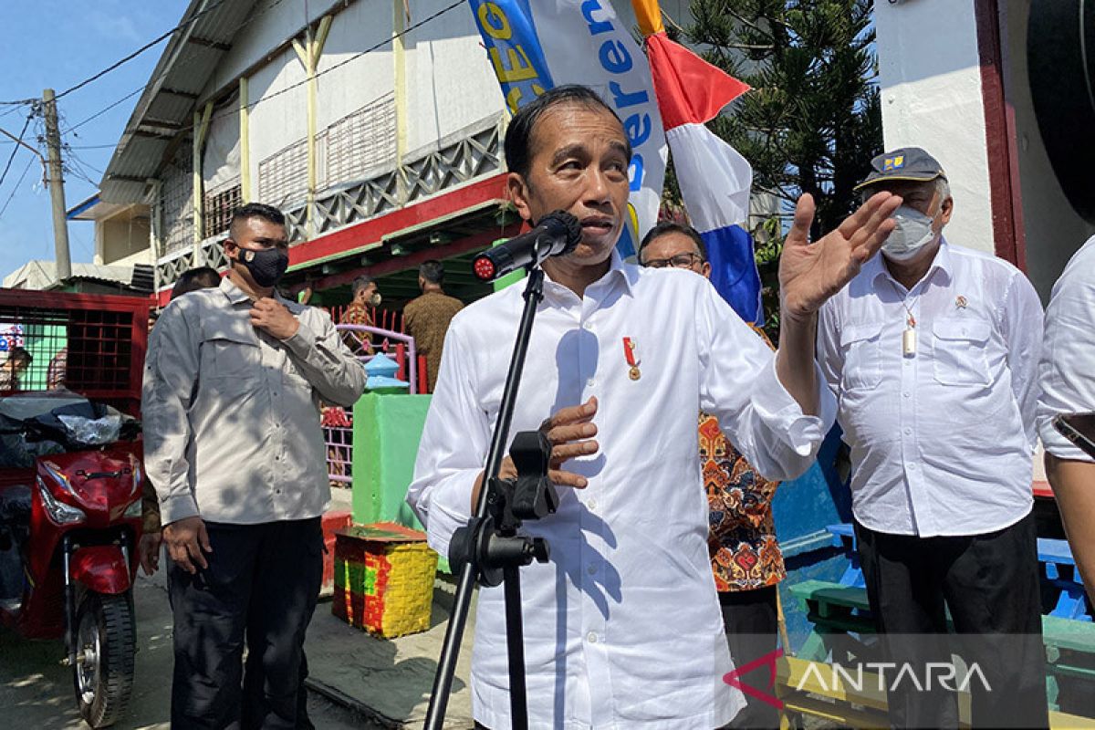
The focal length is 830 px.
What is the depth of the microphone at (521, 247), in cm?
136.7
